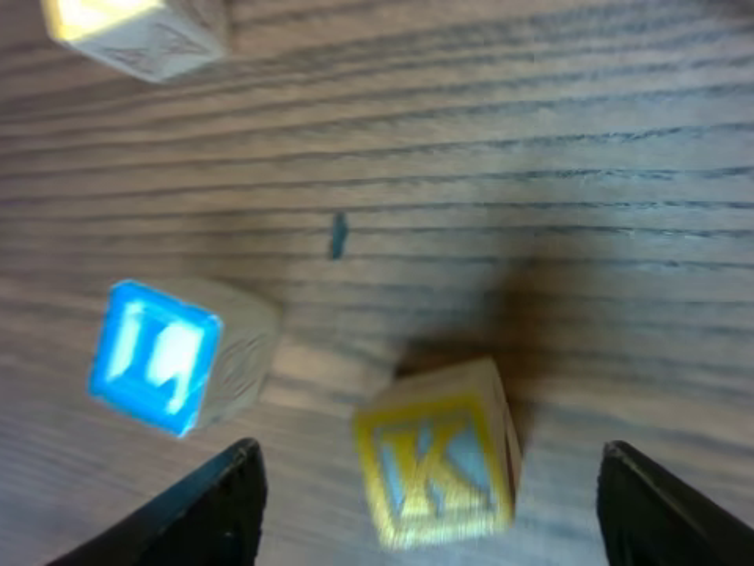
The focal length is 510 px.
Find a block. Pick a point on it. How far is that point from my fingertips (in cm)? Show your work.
Where the fingertips would meet: at (428, 468), depth: about 9.5 cm
Block: at (190, 332), depth: about 11.9 cm
Forward = object depth - fingertip depth = 11.9 - 9.5 = 2.4 cm
Right of the fingertips: about -5.6 cm
Down from the fingertips: about -2.3 cm
Straight-line distance = sqrt(forward^2 + right^2 + down^2) = sqrt(2.4^2 + (-5.6)^2 + (-2.3)^2) = 6.5 cm
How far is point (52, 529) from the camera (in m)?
0.169
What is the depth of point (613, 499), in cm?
8.8
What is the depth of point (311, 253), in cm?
14.4
